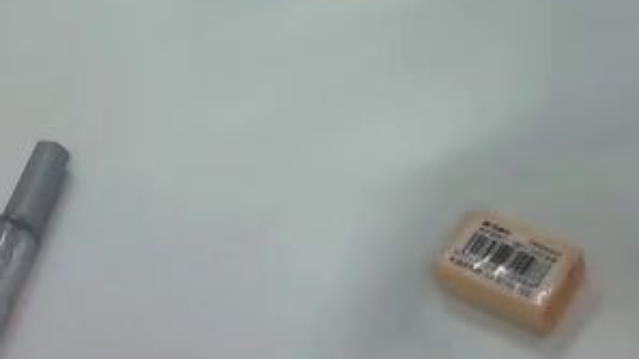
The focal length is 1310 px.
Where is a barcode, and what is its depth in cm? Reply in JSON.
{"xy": [495, 259], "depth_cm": 33.5}
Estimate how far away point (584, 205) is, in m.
0.355
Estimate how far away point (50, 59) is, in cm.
45.8
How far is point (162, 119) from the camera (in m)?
0.422
